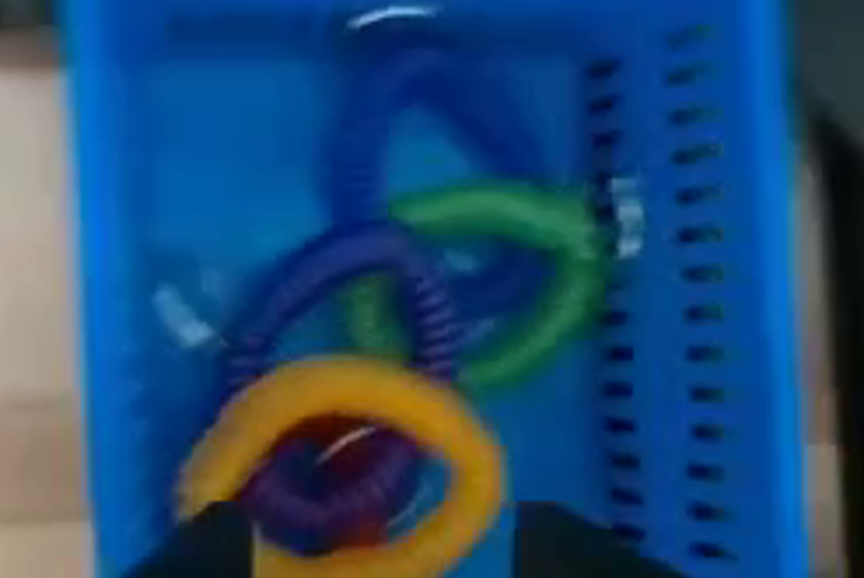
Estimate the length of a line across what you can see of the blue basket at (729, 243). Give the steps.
Physical size ~ 11.4 cm
Edges: (81, 390), (794, 360)
Size in pixels = sqrt((794 - 81)**2 + (390 - 360)**2) = 714 px
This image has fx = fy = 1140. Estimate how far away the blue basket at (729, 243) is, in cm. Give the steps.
Depth = focal length * physical size / size in pixels = 1140 * 11.4 / 714 = 18.2 cm
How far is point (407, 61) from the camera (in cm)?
21.7
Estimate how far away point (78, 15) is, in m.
0.165
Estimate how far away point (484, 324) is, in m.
0.226
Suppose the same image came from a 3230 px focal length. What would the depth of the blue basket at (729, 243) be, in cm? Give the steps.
Depth = focal length * physical size / size in pixels = 3230 * 11.4 / 714 = 51.6 cm
